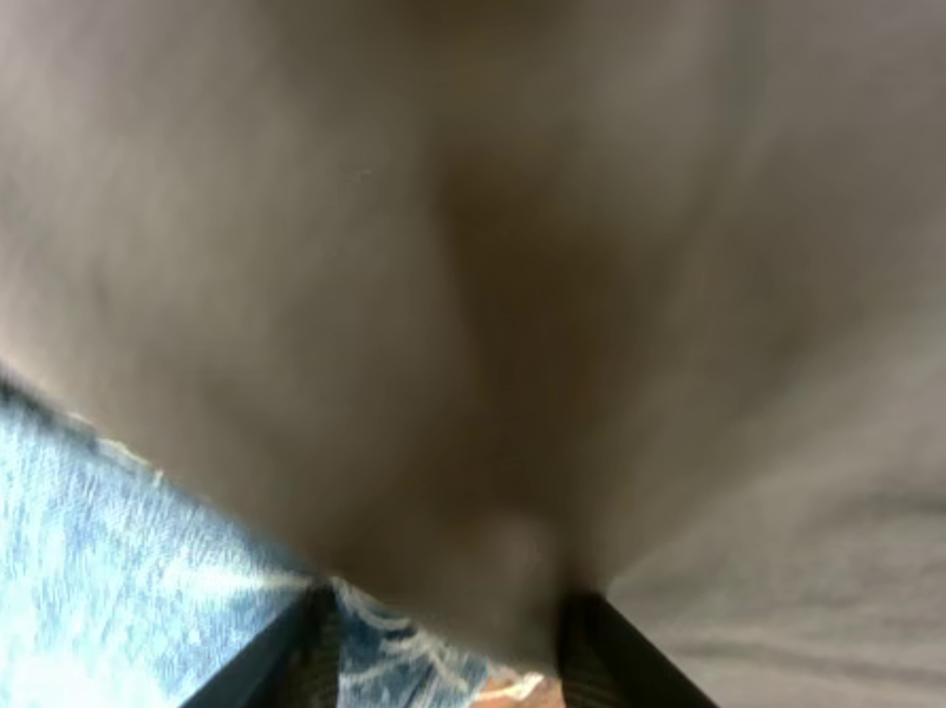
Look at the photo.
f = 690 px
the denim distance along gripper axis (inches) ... 0.5
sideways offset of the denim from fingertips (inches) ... 2.7 to the left
